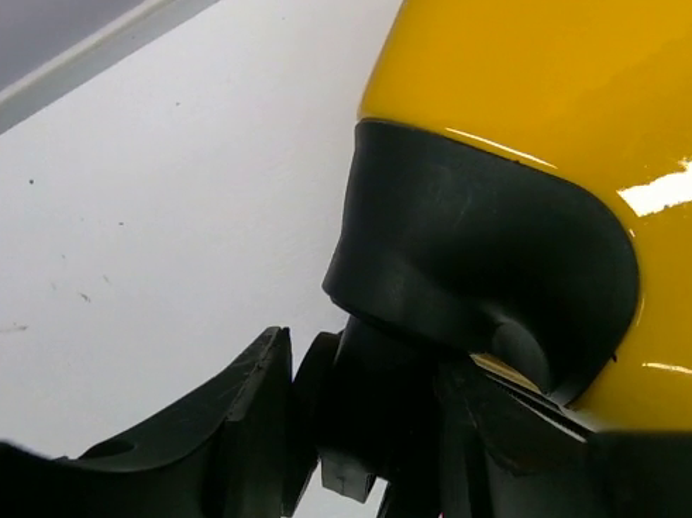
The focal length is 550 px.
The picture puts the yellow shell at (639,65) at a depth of 10.5 cm.
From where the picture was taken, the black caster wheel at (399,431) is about 13.0 cm away.
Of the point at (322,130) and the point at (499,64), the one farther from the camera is the point at (322,130).
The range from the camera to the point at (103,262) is 39.1 cm.
